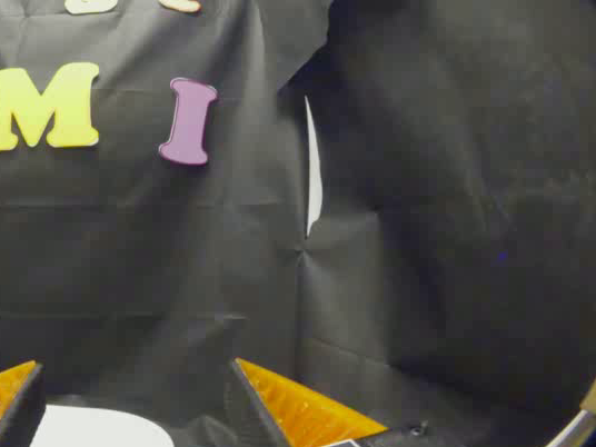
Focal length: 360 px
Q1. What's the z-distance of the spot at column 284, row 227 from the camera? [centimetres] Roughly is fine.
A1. 79 centimetres

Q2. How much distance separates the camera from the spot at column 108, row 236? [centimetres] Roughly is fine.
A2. 64 centimetres

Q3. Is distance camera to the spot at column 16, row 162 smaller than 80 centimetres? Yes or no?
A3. yes

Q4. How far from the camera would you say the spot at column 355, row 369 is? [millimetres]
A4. 666 millimetres

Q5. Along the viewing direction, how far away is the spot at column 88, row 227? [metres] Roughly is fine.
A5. 0.62 metres

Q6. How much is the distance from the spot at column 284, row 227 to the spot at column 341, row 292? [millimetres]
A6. 206 millimetres

